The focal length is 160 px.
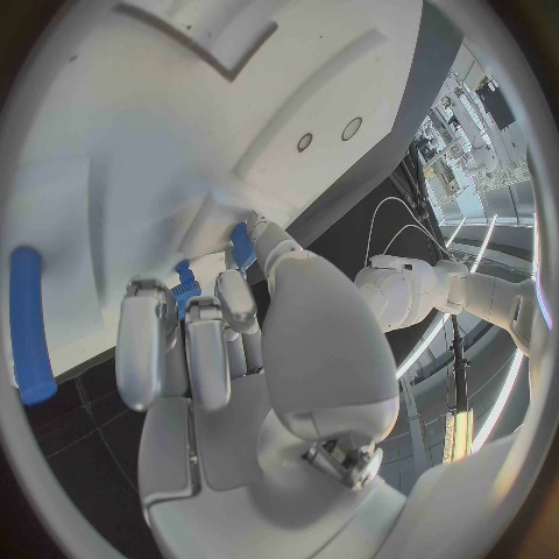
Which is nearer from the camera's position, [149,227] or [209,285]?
[149,227]

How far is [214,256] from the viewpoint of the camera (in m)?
0.166

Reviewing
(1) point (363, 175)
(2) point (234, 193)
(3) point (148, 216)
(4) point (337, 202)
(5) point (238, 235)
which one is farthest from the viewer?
(4) point (337, 202)

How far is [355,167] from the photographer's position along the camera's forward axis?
189 millimetres

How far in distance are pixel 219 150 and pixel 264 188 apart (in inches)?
1.87

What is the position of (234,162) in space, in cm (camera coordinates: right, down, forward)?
(-2.2, -5.3, 7.9)

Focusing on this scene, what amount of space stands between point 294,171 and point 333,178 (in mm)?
93

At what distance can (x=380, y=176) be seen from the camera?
13.78 inches

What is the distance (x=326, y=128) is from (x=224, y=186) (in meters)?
0.076

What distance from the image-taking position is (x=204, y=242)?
0.116 m

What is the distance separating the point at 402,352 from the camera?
0.882 m

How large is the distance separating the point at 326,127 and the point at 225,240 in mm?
108

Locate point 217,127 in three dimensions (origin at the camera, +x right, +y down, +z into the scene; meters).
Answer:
(-0.025, -0.053, 0.054)

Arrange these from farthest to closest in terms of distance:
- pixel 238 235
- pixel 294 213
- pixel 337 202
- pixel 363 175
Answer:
pixel 337 202 > pixel 363 175 > pixel 294 213 > pixel 238 235

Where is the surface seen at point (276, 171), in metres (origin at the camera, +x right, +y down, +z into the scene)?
(0.002, -0.059, 0.100)

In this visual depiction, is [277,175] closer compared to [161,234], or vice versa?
[161,234]

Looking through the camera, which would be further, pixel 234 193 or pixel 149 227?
pixel 234 193

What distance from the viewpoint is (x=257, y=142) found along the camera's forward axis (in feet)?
0.244

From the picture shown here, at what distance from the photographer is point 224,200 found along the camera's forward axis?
9.7cm

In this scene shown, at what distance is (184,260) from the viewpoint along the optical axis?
12.8 cm

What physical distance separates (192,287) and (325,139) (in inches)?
5.79

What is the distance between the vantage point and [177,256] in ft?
0.378
